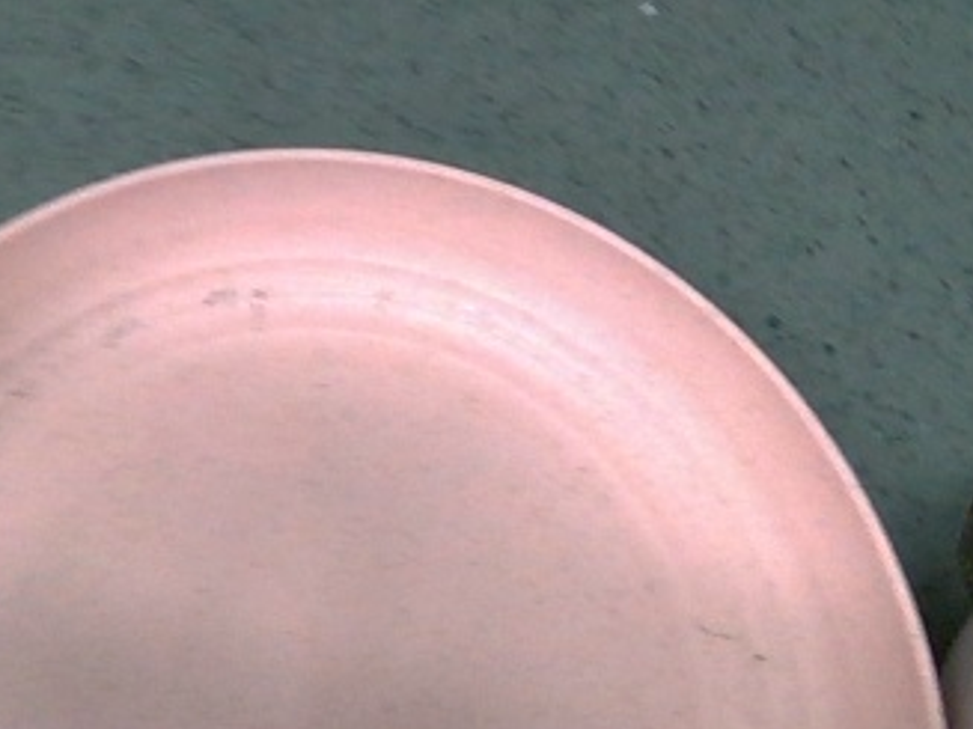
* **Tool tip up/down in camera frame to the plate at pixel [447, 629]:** Down
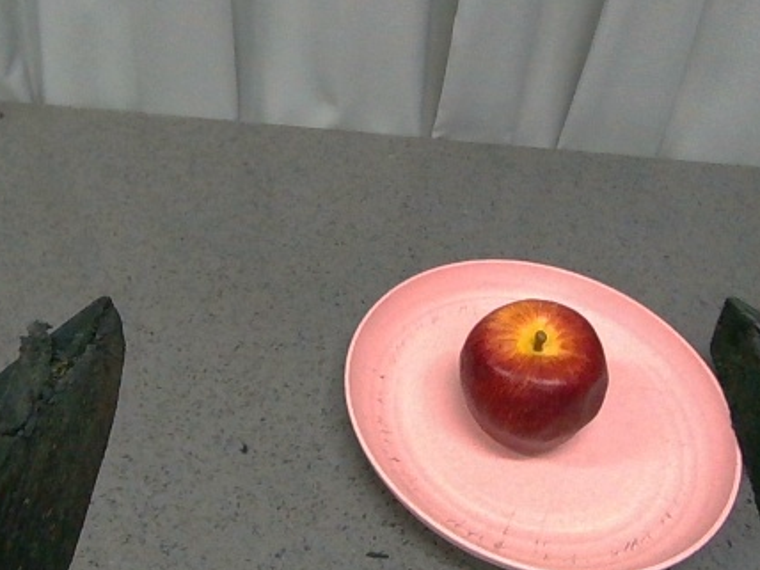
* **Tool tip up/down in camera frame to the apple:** Down
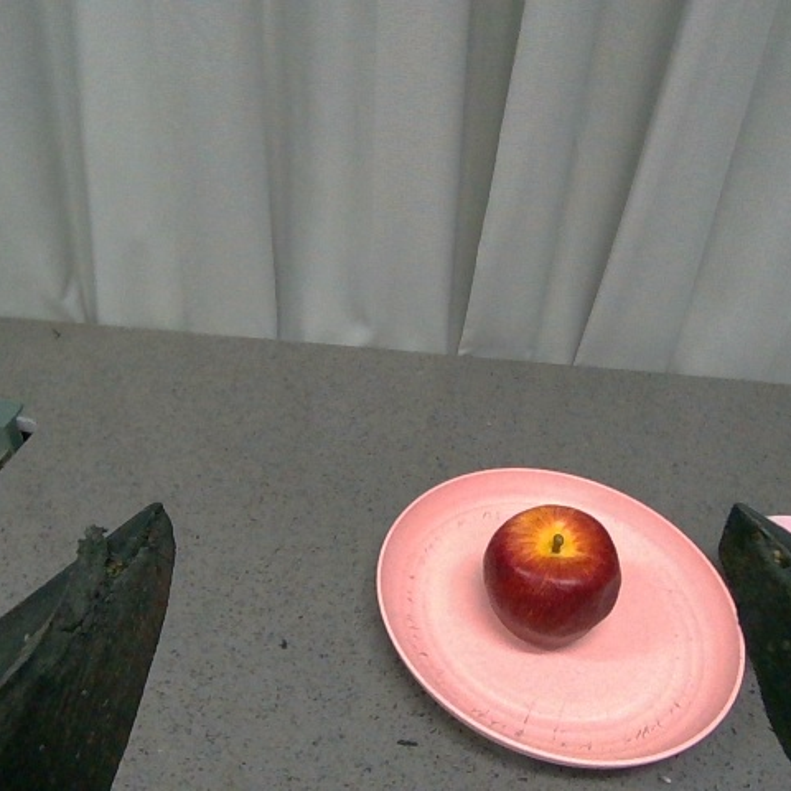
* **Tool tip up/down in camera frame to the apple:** Down
